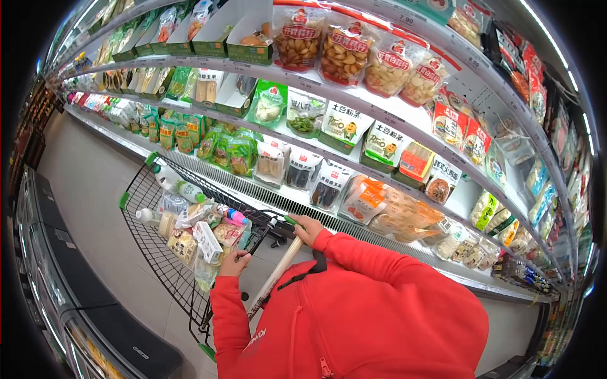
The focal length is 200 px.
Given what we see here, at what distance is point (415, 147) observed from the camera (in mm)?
631

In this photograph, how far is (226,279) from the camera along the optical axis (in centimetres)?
44.8

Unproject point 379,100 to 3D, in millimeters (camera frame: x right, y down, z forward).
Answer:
(194, -260, 446)

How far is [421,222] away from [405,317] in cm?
91.7

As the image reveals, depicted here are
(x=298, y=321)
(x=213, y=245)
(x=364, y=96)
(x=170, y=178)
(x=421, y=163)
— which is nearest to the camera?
(x=298, y=321)

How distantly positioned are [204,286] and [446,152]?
1.043 m

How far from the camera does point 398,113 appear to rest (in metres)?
0.441

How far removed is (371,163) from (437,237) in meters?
0.683

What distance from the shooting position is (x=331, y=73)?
1.331ft

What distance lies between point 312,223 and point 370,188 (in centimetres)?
44.9

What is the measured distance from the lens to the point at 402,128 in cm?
45.8

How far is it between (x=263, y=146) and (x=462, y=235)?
128.8 centimetres

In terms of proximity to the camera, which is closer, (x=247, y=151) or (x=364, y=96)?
(x=364, y=96)

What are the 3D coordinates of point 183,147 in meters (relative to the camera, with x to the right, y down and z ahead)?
(-0.728, -0.301, 0.963)

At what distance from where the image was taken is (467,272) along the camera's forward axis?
104.3 cm

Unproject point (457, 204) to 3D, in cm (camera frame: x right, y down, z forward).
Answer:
(71.8, 2.7, 72.5)

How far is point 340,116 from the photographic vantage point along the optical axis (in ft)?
2.124

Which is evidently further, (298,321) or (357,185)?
(357,185)

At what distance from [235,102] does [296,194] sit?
55.7 cm

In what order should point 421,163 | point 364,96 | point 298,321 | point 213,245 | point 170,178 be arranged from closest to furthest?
point 298,321, point 364,96, point 421,163, point 213,245, point 170,178

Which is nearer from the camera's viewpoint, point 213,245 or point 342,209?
point 213,245

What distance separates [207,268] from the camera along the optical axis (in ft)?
2.545

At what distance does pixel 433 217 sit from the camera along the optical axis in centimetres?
88.4
